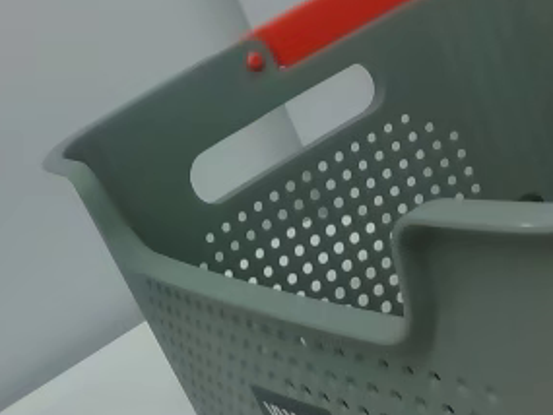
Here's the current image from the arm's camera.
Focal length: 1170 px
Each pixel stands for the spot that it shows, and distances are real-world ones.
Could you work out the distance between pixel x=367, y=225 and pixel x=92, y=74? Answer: 0.294 metres
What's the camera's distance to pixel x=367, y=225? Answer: 0.602 metres
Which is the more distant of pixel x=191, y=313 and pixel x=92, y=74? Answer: Pixel x=92, y=74
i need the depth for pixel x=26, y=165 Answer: 0.807 metres
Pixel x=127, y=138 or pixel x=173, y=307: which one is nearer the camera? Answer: Pixel x=173, y=307
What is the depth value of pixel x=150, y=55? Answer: 0.829 metres
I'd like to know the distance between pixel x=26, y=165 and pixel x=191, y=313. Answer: 0.416 metres
